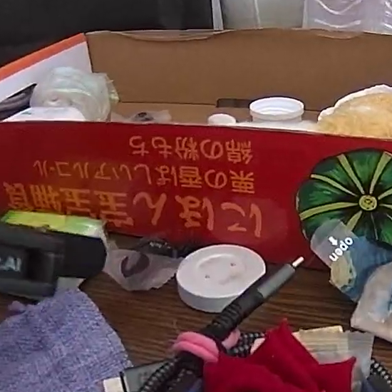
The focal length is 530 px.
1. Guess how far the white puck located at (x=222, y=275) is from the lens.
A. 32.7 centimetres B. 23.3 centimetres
B. 23.3 centimetres
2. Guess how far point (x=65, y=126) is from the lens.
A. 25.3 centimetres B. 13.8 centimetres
A. 25.3 centimetres
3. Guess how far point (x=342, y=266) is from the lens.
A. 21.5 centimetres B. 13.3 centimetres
A. 21.5 centimetres
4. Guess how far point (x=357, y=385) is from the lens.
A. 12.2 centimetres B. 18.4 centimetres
A. 12.2 centimetres
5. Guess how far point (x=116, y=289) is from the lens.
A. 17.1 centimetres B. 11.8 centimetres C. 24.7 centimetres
C. 24.7 centimetres
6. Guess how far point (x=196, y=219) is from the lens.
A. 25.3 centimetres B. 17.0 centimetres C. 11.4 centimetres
A. 25.3 centimetres
